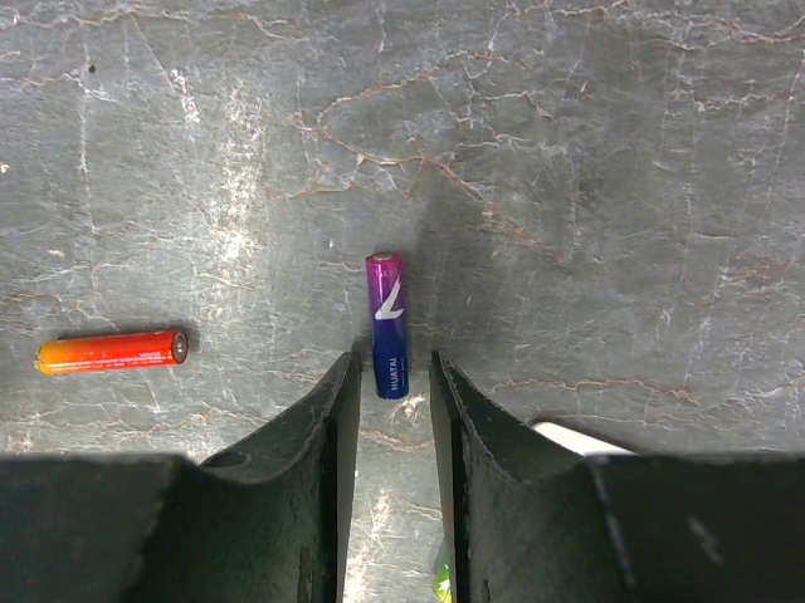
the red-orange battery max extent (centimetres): 4.4
